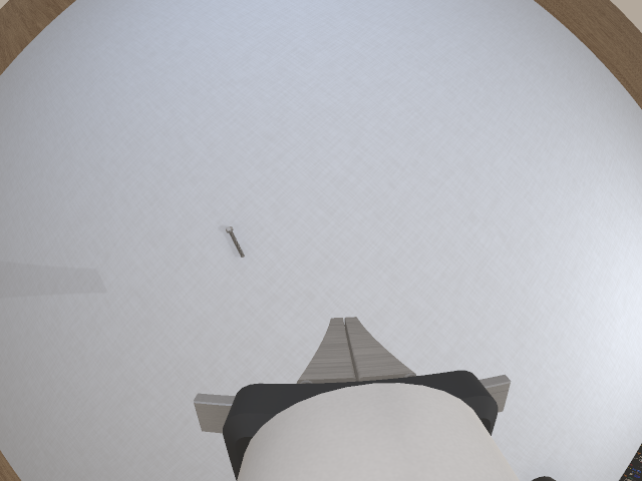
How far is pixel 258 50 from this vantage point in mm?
341

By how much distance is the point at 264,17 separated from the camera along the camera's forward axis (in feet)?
1.160

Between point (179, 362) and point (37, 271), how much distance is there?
22.2 centimetres

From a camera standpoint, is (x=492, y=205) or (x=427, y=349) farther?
(x=492, y=205)

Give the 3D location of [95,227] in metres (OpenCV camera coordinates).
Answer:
(-0.248, -0.014, 0.295)

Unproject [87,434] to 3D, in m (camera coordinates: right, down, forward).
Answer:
(-0.265, 0.220, 0.251)

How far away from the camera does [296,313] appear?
0.943 feet

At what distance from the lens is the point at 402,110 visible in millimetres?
330

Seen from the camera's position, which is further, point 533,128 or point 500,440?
point 533,128

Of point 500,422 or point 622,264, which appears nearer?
point 500,422

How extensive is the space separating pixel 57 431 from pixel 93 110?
407 millimetres

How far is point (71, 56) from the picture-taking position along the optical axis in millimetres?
343

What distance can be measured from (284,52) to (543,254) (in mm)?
383

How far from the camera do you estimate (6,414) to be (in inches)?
9.55

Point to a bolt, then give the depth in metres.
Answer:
(235, 241), 0.293 metres

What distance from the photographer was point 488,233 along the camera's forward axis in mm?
307

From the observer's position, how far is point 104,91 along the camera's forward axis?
32.9cm

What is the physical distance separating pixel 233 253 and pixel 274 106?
16.3 cm
